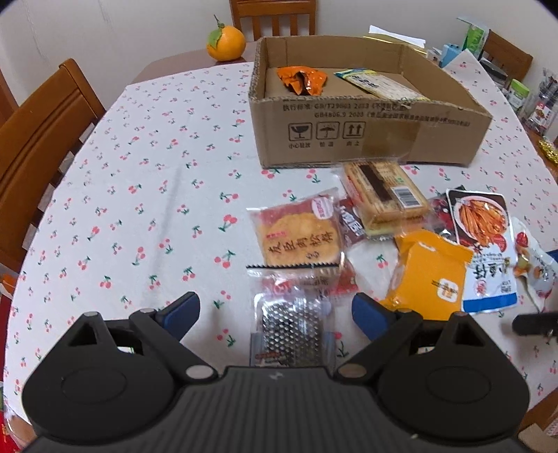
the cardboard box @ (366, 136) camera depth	21.5 centimeters
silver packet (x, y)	(293, 331)
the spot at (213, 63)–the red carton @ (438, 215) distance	No red carton in view
